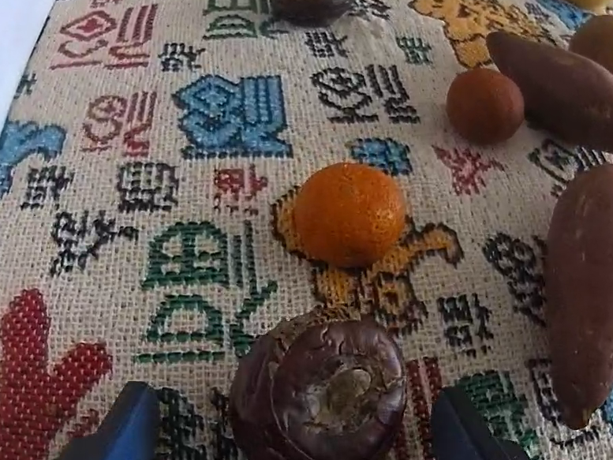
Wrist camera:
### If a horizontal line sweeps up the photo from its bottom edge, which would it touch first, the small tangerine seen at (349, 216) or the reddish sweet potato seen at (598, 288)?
The reddish sweet potato.

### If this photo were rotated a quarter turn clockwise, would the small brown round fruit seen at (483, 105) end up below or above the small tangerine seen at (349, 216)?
Below.

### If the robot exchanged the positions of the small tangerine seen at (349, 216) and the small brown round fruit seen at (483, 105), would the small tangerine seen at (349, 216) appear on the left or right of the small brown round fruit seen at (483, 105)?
Right.

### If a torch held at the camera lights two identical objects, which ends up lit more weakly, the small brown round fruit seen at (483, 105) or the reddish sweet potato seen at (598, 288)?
The small brown round fruit.

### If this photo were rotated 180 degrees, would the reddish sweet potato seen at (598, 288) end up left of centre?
Yes.

